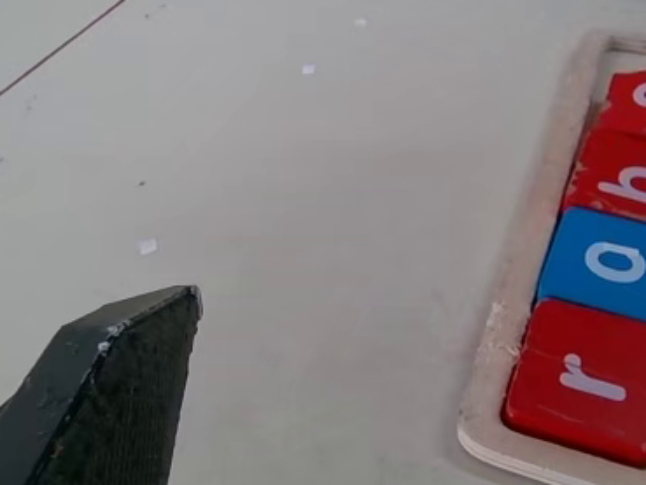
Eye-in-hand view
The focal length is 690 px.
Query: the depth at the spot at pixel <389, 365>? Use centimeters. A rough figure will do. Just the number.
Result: 17
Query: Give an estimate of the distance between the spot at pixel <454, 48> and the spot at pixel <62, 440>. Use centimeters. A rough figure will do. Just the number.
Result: 22
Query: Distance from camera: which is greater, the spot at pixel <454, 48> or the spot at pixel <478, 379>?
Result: spot at pixel <454, 48>
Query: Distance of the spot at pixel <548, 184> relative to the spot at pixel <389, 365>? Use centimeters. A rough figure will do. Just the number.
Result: 7
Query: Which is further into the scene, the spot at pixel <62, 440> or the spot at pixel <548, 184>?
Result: spot at pixel <548, 184>
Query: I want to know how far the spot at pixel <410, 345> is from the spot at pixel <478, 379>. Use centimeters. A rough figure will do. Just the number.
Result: 2
